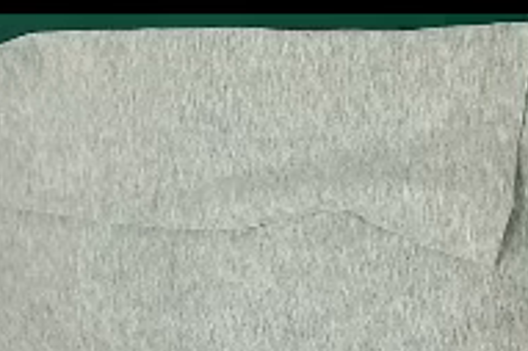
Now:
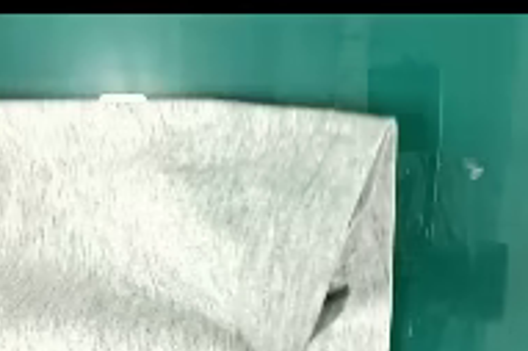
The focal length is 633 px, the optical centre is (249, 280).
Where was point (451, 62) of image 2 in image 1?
out of view
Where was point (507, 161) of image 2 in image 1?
out of view
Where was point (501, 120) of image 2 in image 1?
out of view
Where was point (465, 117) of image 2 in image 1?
out of view
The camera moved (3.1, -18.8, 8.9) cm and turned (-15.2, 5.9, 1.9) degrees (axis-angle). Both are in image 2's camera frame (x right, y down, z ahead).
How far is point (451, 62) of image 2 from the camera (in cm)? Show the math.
Match in image 1: out of view, so can't triangulate
Depth by eye ~ 19.1 cm
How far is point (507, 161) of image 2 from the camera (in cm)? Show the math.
Match in image 1: out of view, so can't triangulate
Depth by eye ~ 19.5 cm
